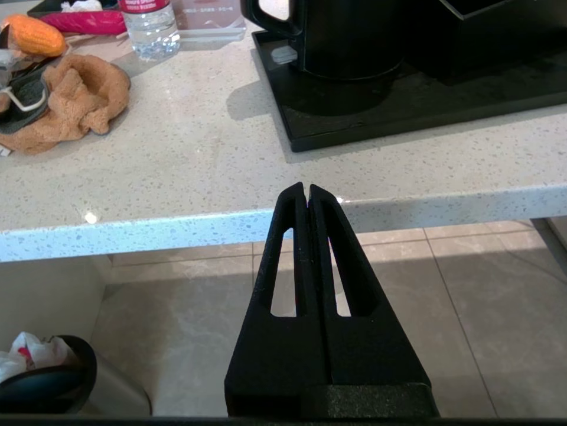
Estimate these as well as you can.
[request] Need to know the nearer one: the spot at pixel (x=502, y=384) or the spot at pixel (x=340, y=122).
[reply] The nearer one is the spot at pixel (x=340, y=122).
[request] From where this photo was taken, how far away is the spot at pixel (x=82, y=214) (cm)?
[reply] It's about 32.1 cm away.
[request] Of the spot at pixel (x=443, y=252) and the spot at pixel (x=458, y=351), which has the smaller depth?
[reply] Pretty sure it's the spot at pixel (x=458, y=351).
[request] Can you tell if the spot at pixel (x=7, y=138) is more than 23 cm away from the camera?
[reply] yes
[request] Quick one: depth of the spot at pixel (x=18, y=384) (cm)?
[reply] Looks like 71.8 cm.
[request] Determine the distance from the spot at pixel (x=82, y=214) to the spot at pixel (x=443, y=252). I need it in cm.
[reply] Somewhere around 118.6 cm.
